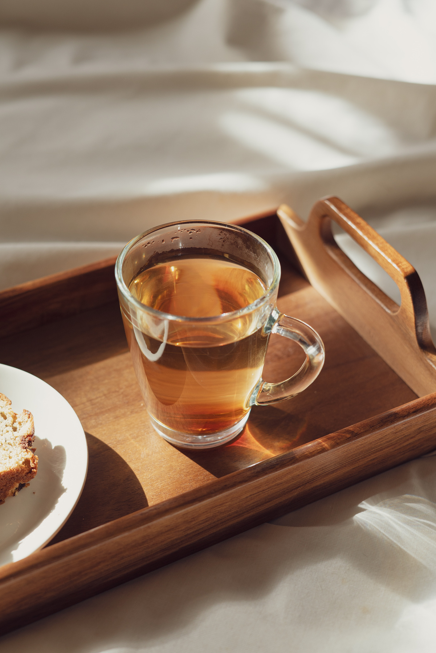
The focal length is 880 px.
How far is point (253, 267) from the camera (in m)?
0.48
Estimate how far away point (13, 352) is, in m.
0.55
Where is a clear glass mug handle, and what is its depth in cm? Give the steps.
Pixel: (306, 368)
Edge pixels: (276, 402), (305, 323)
Apparent size = √((305 - 276)² + (402 - 323)²) = 84 px
True size ≈ 4.5 cm
Depth = focal length · true size / apparent size = 880 · 4.5 / 84 = 47.1 cm
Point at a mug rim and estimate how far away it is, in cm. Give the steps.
Pixel: (187, 318)
Edge pixels: (115, 275), (279, 276)
Apparent size = √((279 - 115)² + (276 - 275)²) = 164 px
True size ≈ 8.2 cm
Depth = focal length · true size / apparent size = 880 · 8.2 / 164 = 44.0 cm
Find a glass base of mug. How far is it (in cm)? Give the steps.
Pixel: (199, 439)
Edge pixels: (160, 434), (241, 430)
Apparent size = √((241 - 160)² + (434 - 430)²) = 81 px
True size ≈ 4.5 cm
Depth = focal length · true size / apparent size = 880 · 4.5 / 81 = 48.9 cm
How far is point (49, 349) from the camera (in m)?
0.56
